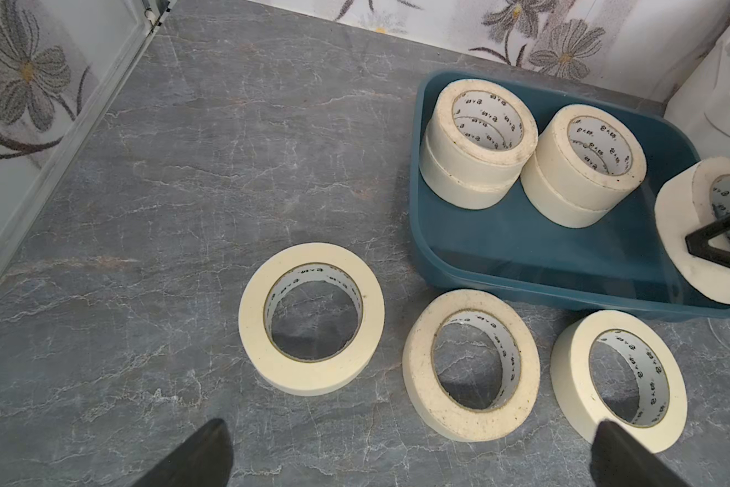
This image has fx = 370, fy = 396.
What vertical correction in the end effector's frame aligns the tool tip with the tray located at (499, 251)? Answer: The gripper's vertical error to the tray located at (499, 251), expressed in its own frame, is 11.6 centimetres down.
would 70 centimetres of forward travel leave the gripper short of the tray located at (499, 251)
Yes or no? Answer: no
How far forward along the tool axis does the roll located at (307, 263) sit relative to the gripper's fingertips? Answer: The along-axis distance from the fingertips to the roll located at (307, 263) works out to 21.4 centimetres.
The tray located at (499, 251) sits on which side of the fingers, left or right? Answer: The side of the gripper that the tray located at (499, 251) is on is the right.
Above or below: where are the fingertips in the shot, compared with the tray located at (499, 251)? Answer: In the shot, the fingertips are below the tray located at (499, 251).
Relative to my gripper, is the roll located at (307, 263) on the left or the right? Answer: To center on the roll located at (307, 263), the arm must translate left.
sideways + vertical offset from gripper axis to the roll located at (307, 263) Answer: To line the gripper up with the roll located at (307, 263) in its own frame, it should move 8.6 centimetres left and 8.2 centimetres down.
